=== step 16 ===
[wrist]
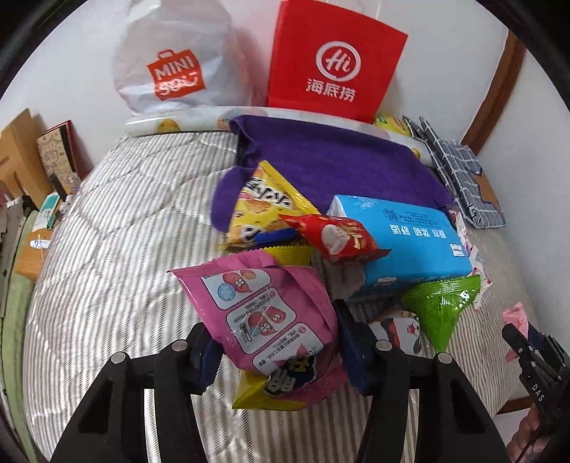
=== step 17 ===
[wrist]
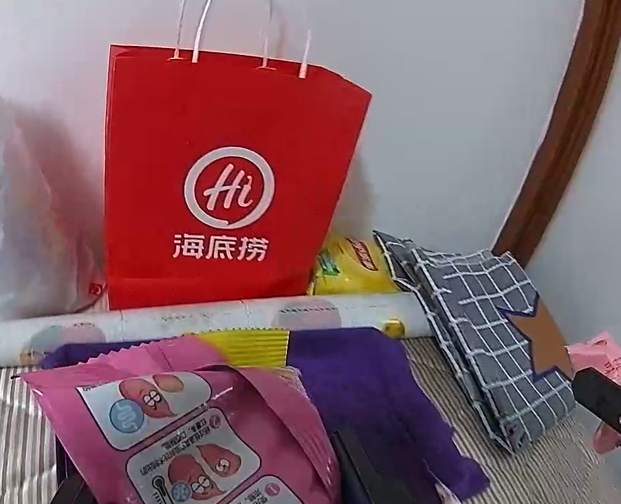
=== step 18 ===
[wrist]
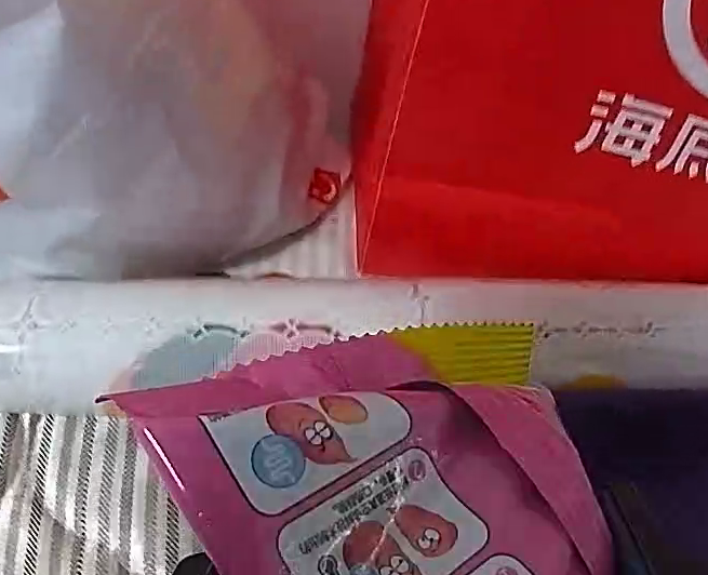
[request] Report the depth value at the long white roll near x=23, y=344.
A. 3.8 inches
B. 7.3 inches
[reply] B. 7.3 inches
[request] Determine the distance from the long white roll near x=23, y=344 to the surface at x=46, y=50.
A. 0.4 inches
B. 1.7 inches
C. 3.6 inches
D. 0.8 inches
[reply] C. 3.6 inches
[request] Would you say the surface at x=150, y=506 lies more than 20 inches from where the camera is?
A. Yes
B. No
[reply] B. No
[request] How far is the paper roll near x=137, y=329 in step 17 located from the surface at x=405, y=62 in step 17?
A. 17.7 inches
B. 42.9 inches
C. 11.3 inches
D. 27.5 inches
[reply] A. 17.7 inches
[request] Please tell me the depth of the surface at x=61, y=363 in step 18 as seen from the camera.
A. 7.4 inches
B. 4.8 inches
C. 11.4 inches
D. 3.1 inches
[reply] A. 7.4 inches
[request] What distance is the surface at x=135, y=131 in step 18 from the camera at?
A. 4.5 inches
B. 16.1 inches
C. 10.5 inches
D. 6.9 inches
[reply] D. 6.9 inches
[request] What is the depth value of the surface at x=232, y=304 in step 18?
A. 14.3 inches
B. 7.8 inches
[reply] B. 7.8 inches
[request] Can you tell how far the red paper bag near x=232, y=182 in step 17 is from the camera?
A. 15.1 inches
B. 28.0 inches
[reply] A. 15.1 inches
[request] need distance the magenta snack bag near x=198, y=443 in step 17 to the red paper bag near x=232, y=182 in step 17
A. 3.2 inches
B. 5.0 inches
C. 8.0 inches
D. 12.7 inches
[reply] D. 12.7 inches
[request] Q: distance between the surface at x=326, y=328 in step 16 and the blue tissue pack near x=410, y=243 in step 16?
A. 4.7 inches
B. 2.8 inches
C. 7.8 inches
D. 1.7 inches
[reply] A. 4.7 inches
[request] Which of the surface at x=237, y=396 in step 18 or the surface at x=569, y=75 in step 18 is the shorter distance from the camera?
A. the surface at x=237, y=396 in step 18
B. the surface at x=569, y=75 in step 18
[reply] A. the surface at x=237, y=396 in step 18
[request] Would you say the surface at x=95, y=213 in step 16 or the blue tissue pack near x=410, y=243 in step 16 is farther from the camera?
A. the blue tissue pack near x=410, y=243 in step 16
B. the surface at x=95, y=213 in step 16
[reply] B. the surface at x=95, y=213 in step 16
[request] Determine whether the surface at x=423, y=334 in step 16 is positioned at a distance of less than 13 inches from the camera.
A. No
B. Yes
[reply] B. Yes
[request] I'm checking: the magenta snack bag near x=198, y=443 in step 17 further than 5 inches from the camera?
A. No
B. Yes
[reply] A. No
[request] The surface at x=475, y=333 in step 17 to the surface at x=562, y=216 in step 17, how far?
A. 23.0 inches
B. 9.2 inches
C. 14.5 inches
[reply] C. 14.5 inches
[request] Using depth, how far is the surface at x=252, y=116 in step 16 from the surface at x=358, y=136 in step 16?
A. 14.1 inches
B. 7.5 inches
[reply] B. 7.5 inches
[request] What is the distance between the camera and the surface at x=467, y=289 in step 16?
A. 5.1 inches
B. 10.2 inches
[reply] A. 5.1 inches
